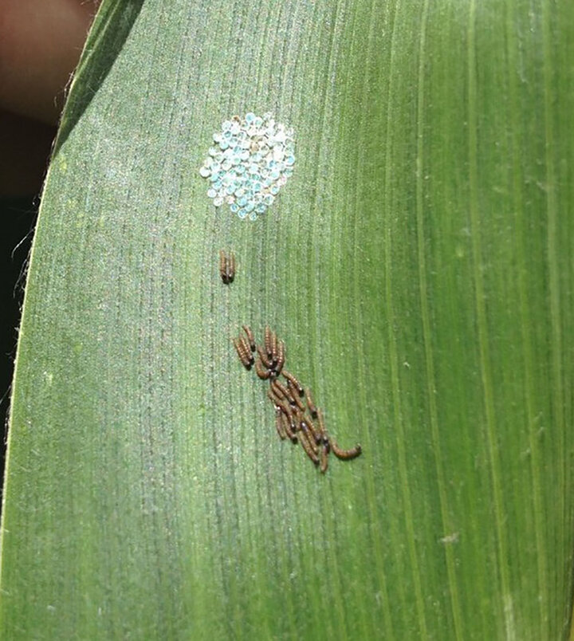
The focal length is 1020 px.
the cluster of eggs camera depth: 9.6 cm.
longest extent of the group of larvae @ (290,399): 1.5 cm.
